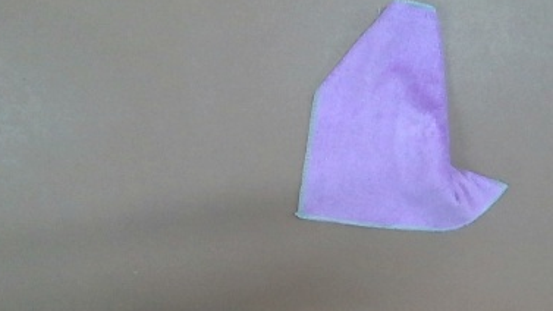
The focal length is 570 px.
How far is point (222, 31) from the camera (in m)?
0.578
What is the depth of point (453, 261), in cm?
63.1
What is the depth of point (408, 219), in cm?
61.8
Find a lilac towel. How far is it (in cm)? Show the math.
Location: (392, 128)
Opposite edges: (397, 229), (426, 5)
Size in pixels = sqrt((426 - 397)^2 + (229 - 5)^2) = 226 px
Actual size: about 23.3 cm
Depth = focal length * actual size / size in pixels = 570 * 23.3 / 226 = 58.8 cm
